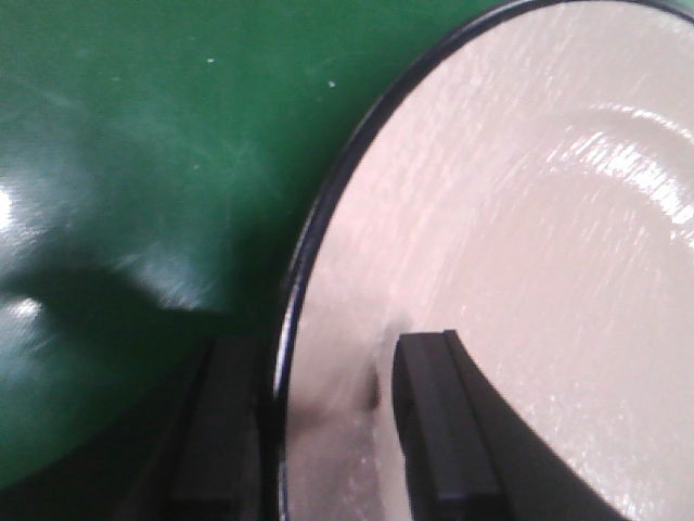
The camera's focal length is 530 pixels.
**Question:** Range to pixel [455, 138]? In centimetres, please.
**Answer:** 12.6 centimetres

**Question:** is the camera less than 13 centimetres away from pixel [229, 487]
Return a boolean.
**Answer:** true

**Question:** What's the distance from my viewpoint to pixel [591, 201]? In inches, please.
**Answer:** 5.9 inches

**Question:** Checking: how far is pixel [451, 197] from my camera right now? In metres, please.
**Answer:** 0.128 metres

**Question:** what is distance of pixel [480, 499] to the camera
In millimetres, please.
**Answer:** 68 millimetres

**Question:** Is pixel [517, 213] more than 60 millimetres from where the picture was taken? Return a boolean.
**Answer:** true

